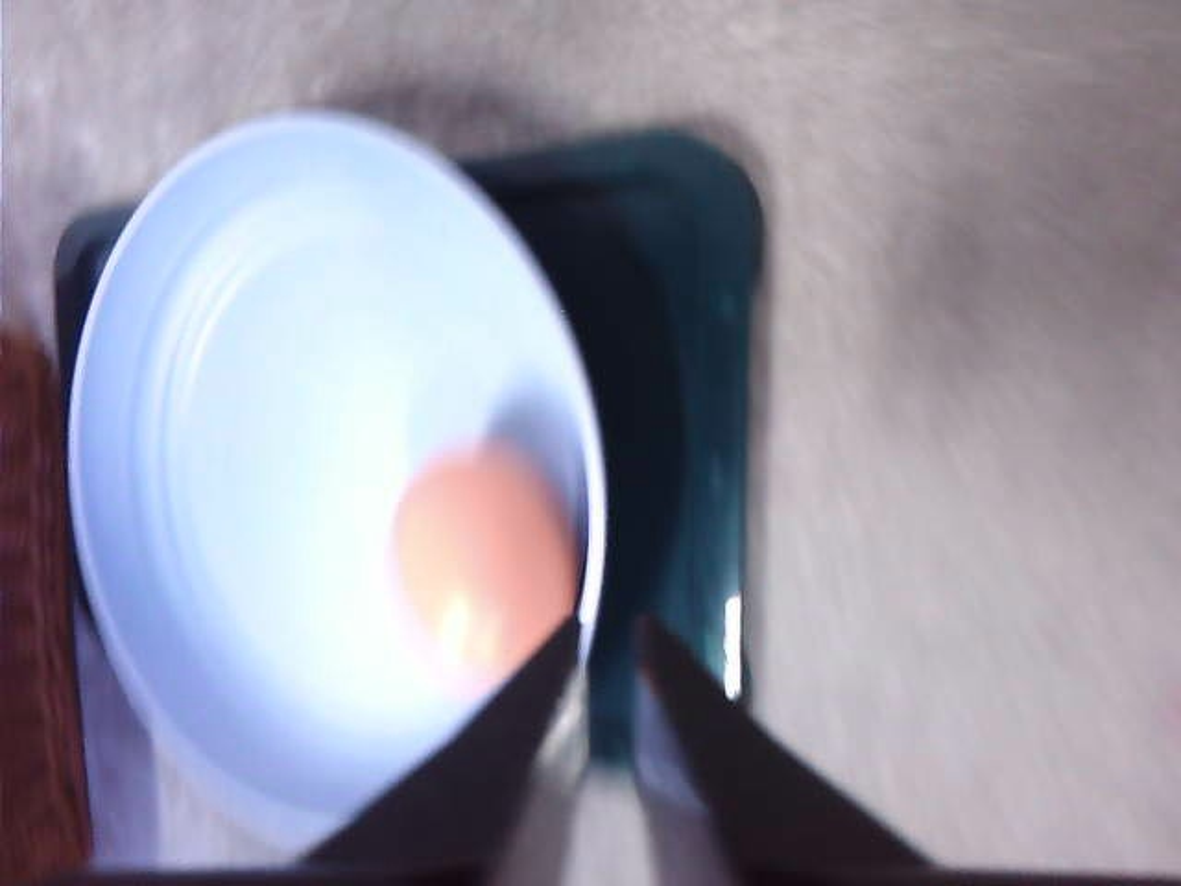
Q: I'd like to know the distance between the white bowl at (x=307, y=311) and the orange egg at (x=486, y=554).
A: 10.3 cm
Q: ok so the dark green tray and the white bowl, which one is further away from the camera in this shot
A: The white bowl
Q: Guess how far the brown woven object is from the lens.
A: 32.0 cm
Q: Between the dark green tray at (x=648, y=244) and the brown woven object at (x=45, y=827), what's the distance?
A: 32.3 cm
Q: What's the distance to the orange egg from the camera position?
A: 18.4 cm
